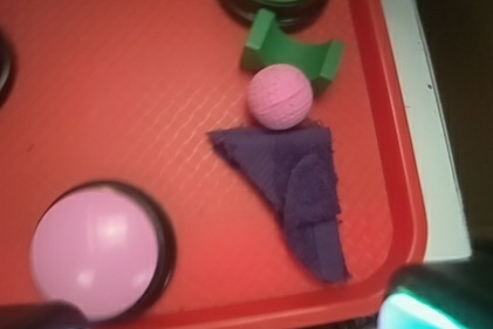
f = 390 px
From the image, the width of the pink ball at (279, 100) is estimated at 4 centimetres.
